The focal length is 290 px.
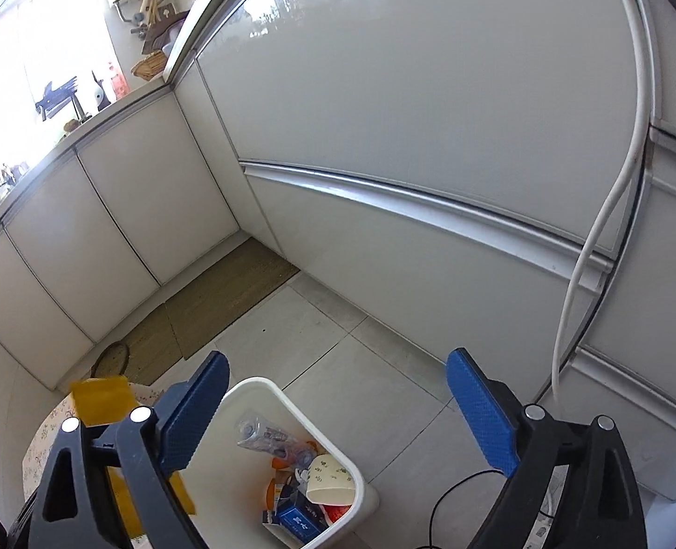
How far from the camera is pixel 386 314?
0.534m

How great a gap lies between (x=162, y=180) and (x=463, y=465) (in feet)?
3.851

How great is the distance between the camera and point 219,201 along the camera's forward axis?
1020 mm

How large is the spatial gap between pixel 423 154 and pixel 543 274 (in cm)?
15.5

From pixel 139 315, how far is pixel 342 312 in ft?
2.808

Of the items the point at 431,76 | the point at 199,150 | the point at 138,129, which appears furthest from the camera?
the point at 199,150

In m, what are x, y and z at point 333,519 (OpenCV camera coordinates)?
(-0.007, 0.385, 0.329)

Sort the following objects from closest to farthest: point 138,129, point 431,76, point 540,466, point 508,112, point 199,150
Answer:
point 540,466 < point 508,112 < point 431,76 < point 138,129 < point 199,150

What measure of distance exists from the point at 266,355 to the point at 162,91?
94.1 cm

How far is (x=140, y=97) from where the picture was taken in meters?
0.654

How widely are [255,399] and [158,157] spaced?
895mm

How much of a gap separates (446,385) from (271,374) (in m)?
0.412

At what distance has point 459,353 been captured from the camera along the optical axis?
100mm

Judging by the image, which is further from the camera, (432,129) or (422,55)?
(432,129)

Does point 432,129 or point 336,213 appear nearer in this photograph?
point 432,129

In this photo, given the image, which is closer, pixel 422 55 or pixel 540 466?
pixel 540 466

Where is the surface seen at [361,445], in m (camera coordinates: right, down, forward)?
(0.046, 0.331, 0.487)

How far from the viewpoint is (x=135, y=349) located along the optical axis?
2.886ft

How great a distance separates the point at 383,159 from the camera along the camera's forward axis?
288 millimetres

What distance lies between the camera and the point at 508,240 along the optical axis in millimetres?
223

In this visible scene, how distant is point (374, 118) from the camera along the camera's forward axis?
0.257 m

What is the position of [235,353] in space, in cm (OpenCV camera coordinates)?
(-28.8, 22.1, 75.1)

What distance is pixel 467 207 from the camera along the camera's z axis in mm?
240
